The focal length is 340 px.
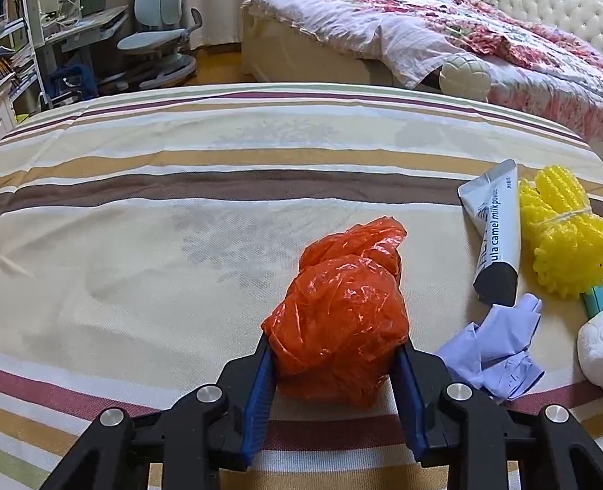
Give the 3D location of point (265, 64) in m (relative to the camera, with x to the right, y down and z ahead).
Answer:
(-0.214, -0.973, 1.617)

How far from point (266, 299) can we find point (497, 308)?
10.0cm

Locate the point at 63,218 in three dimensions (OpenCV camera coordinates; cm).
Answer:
(-16.0, -1.7, 18.1)

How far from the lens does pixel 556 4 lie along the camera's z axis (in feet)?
4.404

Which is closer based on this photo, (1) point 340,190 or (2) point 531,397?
(2) point 531,397

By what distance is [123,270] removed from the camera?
15.6 centimetres

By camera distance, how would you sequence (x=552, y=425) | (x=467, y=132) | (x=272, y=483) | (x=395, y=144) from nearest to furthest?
(x=552, y=425), (x=272, y=483), (x=395, y=144), (x=467, y=132)

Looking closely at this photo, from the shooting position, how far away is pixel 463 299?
0.146m

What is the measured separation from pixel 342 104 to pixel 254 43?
5.851 ft

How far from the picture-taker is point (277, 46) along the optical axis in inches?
53.17

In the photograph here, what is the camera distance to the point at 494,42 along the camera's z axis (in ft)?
1.684

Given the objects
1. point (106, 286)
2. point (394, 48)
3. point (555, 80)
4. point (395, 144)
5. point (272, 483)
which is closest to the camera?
point (272, 483)

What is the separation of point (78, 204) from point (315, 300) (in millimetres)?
187

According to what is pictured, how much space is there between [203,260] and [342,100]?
211 millimetres

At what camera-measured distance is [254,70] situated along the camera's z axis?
185.3cm

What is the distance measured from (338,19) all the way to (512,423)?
2.944 feet

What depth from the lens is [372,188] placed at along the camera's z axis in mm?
202

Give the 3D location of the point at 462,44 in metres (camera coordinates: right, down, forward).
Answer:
(0.311, -0.404, 0.523)

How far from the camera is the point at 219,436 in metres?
0.067

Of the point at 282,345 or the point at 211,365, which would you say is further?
the point at 211,365

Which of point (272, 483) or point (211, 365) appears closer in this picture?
point (272, 483)

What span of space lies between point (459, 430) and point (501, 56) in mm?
779

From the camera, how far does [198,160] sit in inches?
8.70
